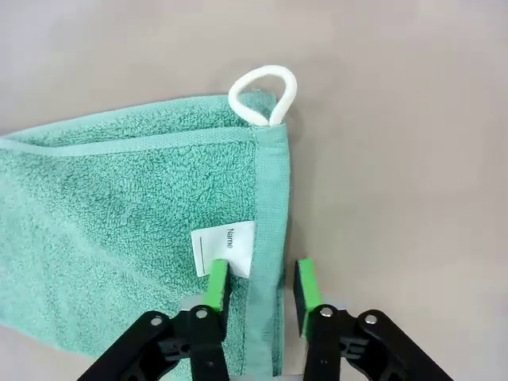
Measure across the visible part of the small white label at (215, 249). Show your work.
Actual size ≈ 3.0 cm
Edges: (193, 249), (252, 249)
Apparent size = 252 − 193 = 59 px
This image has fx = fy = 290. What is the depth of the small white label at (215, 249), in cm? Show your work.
Depth = focal length × actual size / apparent size = 290 × 3.0 / 59 = 14.7 cm
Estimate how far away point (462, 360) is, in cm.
16.3
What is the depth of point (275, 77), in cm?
13.7
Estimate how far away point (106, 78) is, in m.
0.143
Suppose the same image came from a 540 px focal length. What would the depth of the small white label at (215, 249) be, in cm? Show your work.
Depth = focal length × actual size / apparent size = 540 × 3.0 / 59 = 27.5 cm
